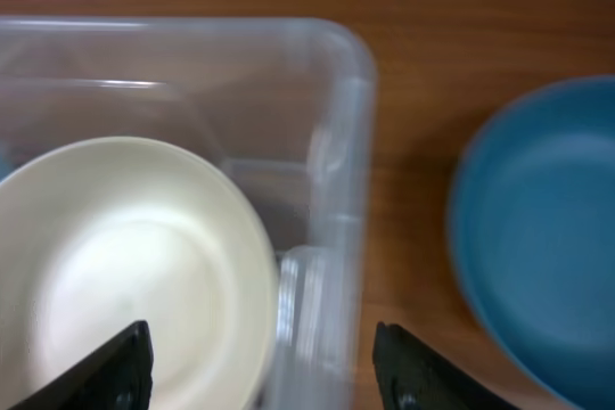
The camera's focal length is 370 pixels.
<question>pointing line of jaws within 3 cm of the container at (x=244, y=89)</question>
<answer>nope</answer>
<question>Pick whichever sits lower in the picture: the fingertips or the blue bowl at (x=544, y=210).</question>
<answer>In the picture, the fingertips appear lower than the blue bowl at (x=544, y=210).</answer>
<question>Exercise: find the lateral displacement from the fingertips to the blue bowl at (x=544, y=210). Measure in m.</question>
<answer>Looks like 0.188 m to the right.</answer>
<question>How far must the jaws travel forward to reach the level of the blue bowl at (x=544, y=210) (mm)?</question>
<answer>Approx. 159 mm.</answer>
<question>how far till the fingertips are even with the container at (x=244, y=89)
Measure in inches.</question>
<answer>Around 5.3 in to go.</answer>
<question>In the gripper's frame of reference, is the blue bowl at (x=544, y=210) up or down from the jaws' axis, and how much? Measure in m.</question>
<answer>It's 0.038 m down.</answer>
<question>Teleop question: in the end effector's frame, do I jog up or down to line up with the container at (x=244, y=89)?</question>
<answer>Move up.</answer>
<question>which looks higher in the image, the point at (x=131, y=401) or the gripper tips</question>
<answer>The gripper tips are higher in the image.</answer>
